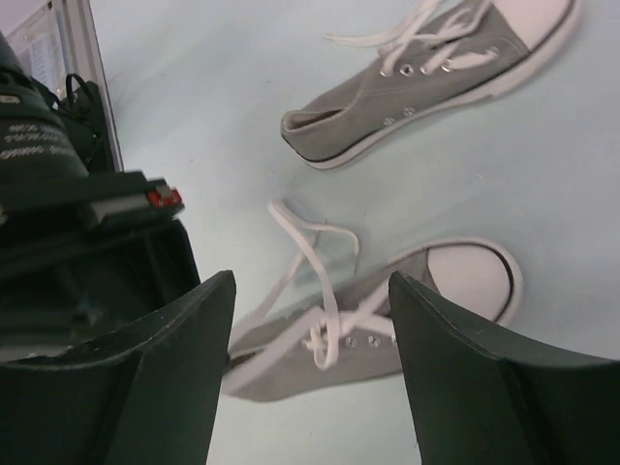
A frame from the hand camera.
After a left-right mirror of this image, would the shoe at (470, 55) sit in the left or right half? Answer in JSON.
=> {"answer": "left"}
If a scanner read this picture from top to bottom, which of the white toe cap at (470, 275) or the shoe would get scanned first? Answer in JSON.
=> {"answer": "the shoe"}
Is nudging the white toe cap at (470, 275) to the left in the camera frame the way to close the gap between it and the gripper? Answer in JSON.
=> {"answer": "yes"}
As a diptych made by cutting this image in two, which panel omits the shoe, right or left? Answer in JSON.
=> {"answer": "left"}
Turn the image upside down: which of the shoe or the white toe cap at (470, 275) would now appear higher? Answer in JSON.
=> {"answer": "the white toe cap"}
